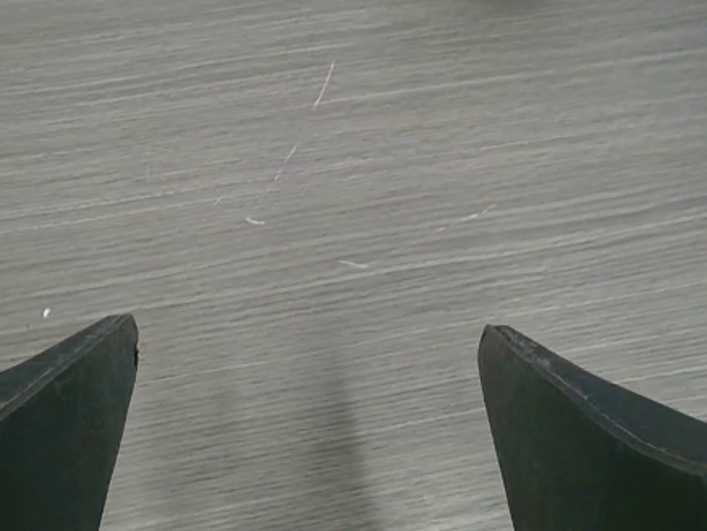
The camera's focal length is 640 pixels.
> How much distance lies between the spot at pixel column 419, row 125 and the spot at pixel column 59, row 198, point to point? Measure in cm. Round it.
17
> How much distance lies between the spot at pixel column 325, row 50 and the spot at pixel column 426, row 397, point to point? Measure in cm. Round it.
18
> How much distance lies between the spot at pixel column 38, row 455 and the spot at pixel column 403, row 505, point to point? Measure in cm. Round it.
17
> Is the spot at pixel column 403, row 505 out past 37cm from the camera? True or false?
false
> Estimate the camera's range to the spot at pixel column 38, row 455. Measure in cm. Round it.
10
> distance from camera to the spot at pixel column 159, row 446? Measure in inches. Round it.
10
